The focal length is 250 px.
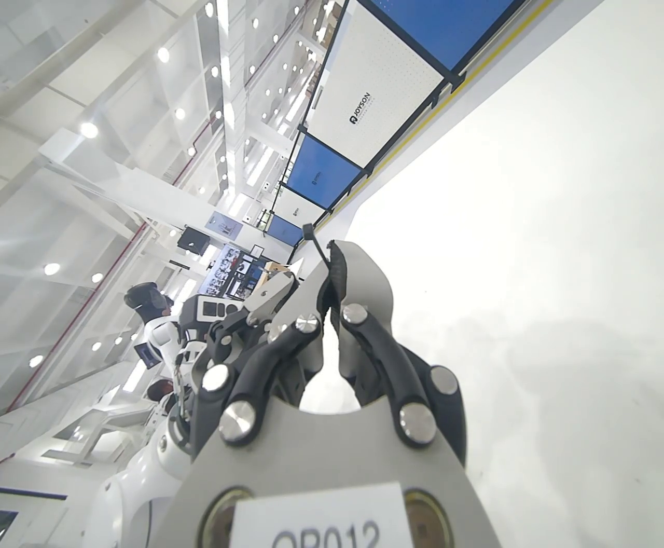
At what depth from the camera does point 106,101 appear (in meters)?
4.025

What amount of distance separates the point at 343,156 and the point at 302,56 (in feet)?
19.411

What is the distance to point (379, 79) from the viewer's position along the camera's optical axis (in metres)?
2.067

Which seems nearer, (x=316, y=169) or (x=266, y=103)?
(x=316, y=169)

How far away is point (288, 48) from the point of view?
6.472 m

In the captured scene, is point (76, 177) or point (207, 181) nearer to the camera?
point (76, 177)

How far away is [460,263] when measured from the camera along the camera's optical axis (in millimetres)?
250

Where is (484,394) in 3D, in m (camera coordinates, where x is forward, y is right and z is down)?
(0.172, 0.109, 0.099)

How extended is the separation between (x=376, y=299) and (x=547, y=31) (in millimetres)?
1964

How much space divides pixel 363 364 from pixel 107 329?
26.664ft

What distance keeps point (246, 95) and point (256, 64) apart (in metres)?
0.934

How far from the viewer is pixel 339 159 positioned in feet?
9.646

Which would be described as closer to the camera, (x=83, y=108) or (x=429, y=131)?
(x=429, y=131)

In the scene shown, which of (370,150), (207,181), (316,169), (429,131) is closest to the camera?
(429,131)

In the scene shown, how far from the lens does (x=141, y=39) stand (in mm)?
4089

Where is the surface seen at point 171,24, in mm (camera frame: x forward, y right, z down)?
(4271, -3084, -4361)

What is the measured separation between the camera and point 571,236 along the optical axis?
170 mm

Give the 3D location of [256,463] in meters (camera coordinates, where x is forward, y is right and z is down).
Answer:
(0.051, -0.018, 0.046)

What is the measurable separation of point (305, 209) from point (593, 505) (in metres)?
4.217

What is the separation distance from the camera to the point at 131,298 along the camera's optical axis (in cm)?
143.2

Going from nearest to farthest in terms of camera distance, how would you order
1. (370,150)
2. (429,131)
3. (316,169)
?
1. (429,131)
2. (370,150)
3. (316,169)

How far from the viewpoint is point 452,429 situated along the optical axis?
0.198ft

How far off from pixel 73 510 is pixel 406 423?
19.199 ft
